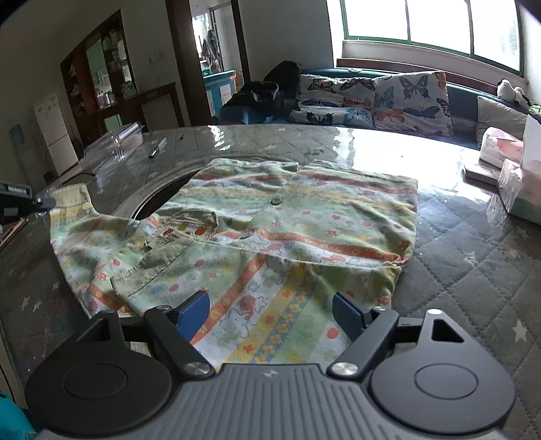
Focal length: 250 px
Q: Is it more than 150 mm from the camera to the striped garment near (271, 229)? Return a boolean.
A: True
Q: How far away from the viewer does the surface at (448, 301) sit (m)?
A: Close to 0.168 m.
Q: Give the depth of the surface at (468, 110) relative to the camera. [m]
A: Roughly 1.233 m.
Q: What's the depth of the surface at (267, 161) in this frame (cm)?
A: That's 40.0 cm.
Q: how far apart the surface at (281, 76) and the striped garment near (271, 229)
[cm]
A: Around 184.4 cm.
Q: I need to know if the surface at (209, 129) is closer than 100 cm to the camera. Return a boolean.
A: True
